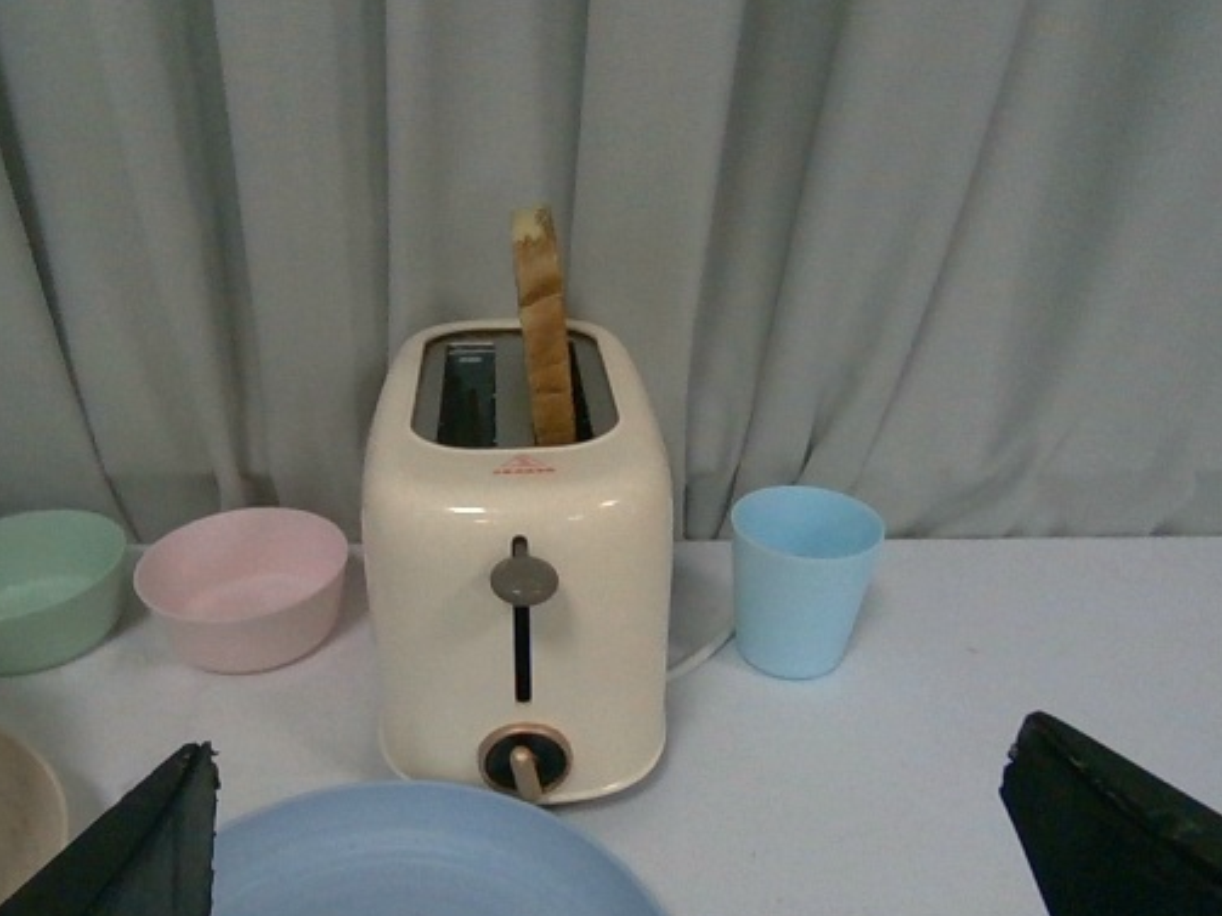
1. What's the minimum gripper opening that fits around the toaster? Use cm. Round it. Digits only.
12
